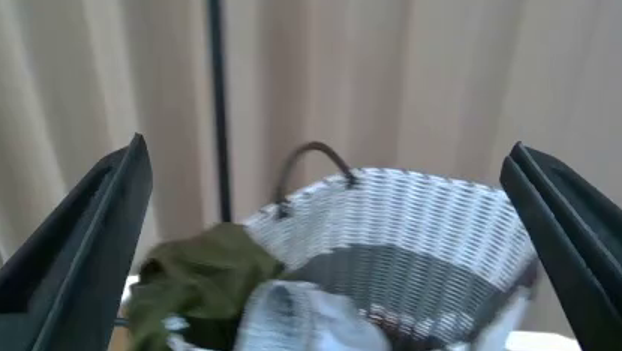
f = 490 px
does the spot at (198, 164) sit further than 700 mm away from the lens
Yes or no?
yes

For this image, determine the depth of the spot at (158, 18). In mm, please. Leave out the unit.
806

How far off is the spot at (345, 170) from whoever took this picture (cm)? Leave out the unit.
74.5

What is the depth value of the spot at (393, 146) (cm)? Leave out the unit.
88.0

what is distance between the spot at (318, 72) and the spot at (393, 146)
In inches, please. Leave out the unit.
7.5

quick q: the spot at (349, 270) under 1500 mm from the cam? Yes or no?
yes

